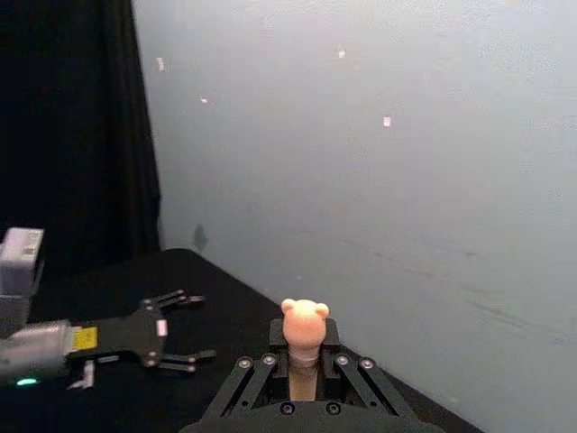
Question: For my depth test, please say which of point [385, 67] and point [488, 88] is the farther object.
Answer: That would be point [385, 67].

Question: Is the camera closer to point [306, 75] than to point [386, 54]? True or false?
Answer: false

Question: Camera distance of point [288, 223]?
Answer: Looks like 628 millimeters.

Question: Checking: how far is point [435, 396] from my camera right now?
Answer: Close to 483 millimeters.

